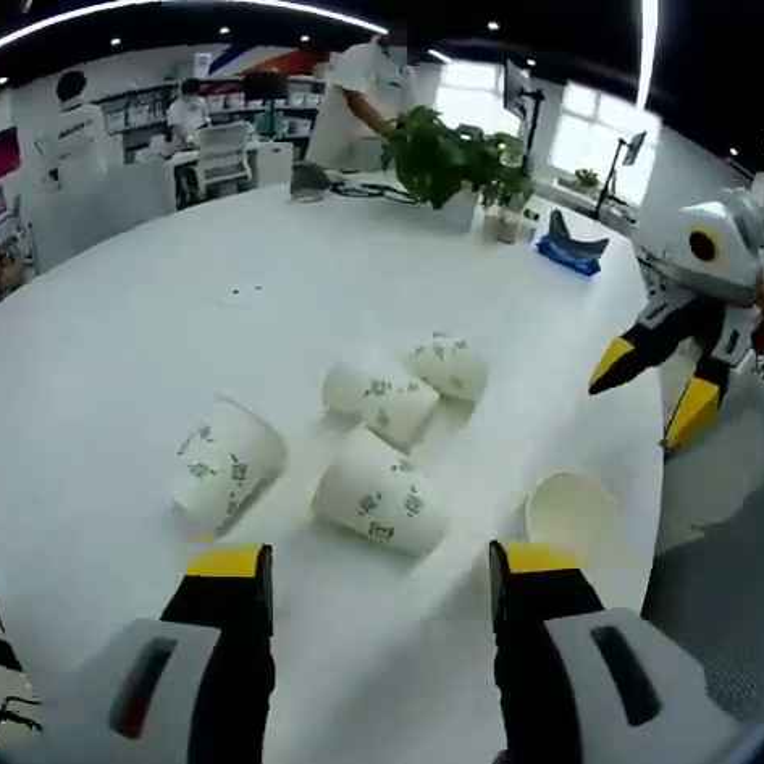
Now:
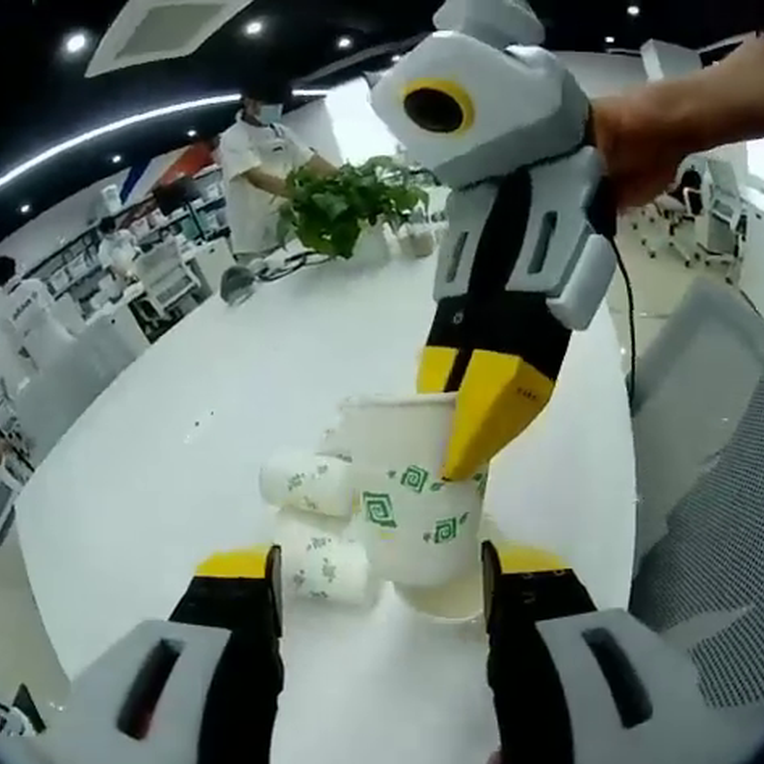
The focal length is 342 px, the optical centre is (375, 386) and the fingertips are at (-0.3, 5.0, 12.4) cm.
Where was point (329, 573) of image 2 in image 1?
[411, 506]
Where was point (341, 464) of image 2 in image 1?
[430, 391]
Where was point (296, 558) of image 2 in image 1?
[369, 476]
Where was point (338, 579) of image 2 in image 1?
[418, 515]
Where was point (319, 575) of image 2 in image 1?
[396, 506]
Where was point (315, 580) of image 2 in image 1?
[389, 511]
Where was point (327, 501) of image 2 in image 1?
[404, 422]
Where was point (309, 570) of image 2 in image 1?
[386, 496]
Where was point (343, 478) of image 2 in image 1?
[430, 405]
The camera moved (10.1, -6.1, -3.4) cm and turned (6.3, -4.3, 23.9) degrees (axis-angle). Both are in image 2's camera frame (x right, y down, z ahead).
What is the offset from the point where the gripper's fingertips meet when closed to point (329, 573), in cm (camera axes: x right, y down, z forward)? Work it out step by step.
In image 1: (411, 506)
Lens distortion: large, but it has little effect on this depth
Without the rotation = (411, 506) rotated by (-6.3, 4.3, -23.9) degrees = (495, 519)
Shift in x = 495 - 329 = 166 px
Pixels from centre = 495 - 375 = 120 px
Depth = (focal length * move right - pixels from centre * move ahead) / shift = (342 * 10.1 - 120 * (-3.4)) / 166 = (3454.2 - (-408)) / 166 = 3862.2 / 166 = 23.3 cm
Right of the camera: about -3.6 cm
Down from the camera: about 14.4 cm
Offset = (right, down, depth) - fingertips = (-3.6, 14.4, 23.3) - (-0.3, 5.0, 12.4) = (-3.3, 9.4, 10.9) cm
If I closed now, would that point be between the fingertips? no
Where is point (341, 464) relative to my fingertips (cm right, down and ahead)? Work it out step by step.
In image 1: (430, 391)
Lens distortion: small
Without the rotation = (430, 391) rotated by (-6.3, 4.3, -23.9) degrees = (461, 399)
Shift in x = 461 - 341 = 120 px
Pixels from centre = 461 - 375 = 86 px
Depth = (focal length * move right - pixels from centre * move ahead) / shift = (342 * 10.1 - 86 * (-3.4)) / 120 = (3454.2 - (-292.4)) / 120 = 3746.6 / 120 = 31.2 cm
Right of the camera = (x - centre x) * depth / focal length = (341 - 375) * 31.2 / 342 = -3.1 cm
Down from the camera = (y - centre y) * depth / focal length = (464 - 386) * 31.2 / 342 = 7.1 cm
Offset = (right, down, depth) - fingertips = (-3.1, 7.1, 31.2) - (-0.3, 5.0, 12.4) = (-2.8, 2.1, 18.8) cm
If I closed now, would that point be between the fingertips? no
